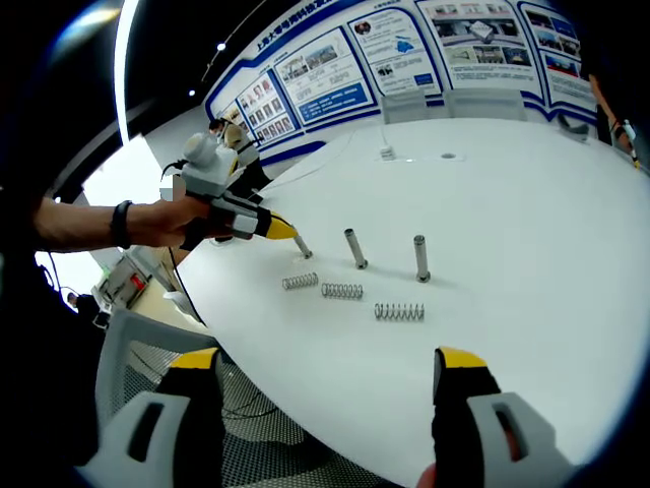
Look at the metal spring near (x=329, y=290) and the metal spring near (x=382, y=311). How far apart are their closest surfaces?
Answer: 25 mm.
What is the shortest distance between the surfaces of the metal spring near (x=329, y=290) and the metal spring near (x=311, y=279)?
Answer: 17 mm.
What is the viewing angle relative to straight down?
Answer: 57°.
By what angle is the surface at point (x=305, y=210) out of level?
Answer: 0°.
